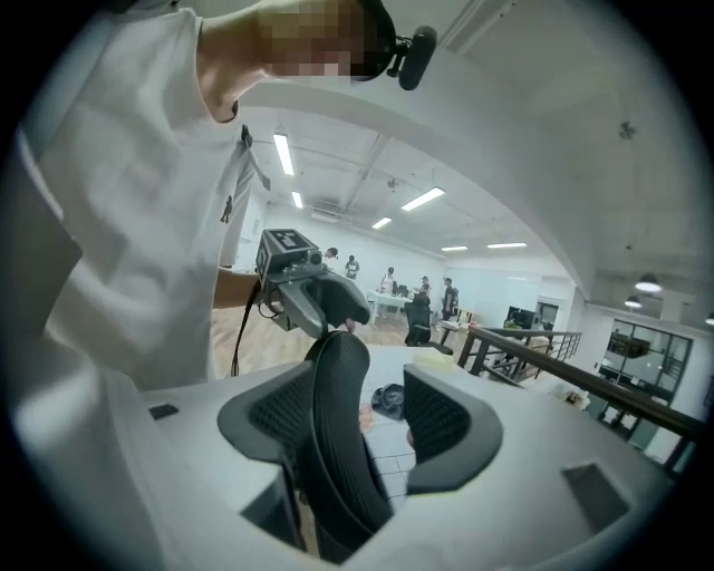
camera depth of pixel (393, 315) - 5.1 metres
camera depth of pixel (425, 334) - 2.2 metres
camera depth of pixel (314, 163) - 3.2 metres
